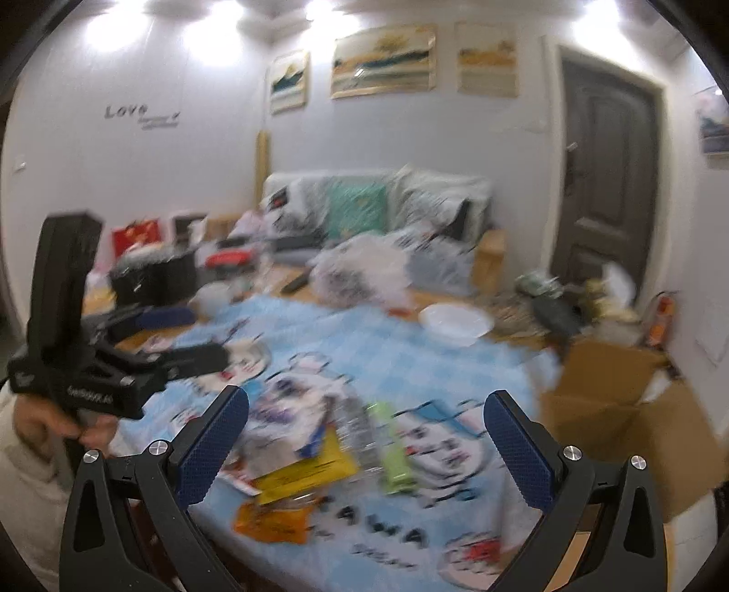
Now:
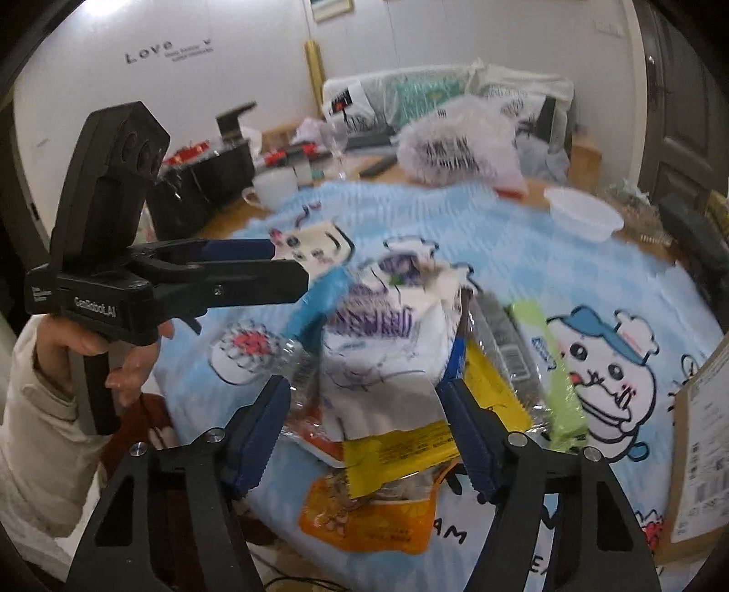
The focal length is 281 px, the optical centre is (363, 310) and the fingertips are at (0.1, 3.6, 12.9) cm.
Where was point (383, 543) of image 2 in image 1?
[281, 536]
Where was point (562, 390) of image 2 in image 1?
[397, 456]
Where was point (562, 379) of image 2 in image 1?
[397, 450]
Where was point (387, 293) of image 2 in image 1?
[278, 401]
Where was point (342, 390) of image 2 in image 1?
[254, 449]
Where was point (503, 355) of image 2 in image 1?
[354, 436]
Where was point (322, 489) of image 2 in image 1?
[246, 507]
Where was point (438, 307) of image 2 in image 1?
[303, 409]
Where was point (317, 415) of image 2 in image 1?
[242, 467]
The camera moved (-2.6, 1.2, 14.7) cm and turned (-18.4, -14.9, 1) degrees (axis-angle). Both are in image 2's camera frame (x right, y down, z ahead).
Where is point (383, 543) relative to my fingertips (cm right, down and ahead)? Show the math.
In image 1: (281, 536)
Lens distortion: too large to triangulate
Estimated depth: about 11.3 cm
Right of the camera: about 1.1 cm
Down from the camera: about 12.7 cm
Offset = (right, down, depth) - fingertips = (1.1, 12.7, 11.3) - (0.1, 3.6, 12.9) = (1.0, 9.1, -1.6) cm
Would the fingertips close on that exact spot? no
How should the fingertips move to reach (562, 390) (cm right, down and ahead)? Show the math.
In image 1: (397, 456)
Lens distortion: too large to triangulate
Estimated depth: about 15.6 cm
Right of the camera: about 14.1 cm
Down from the camera: about 5.6 cm
Offset = (right, down, depth) - fingertips = (14.1, 5.6, 15.6) - (0.1, 3.6, 12.9) = (14.0, 2.0, 2.7) cm
Would the fingertips close on that exact spot? no
